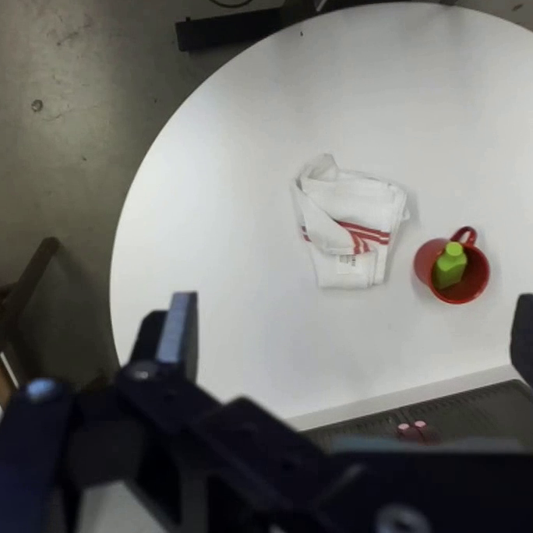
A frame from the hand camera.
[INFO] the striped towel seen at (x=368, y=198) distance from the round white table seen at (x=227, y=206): 0.211 metres
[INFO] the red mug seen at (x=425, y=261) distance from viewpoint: 0.867 metres
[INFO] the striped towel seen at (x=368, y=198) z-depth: 0.844 metres
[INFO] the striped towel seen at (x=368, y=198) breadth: 0.159 metres
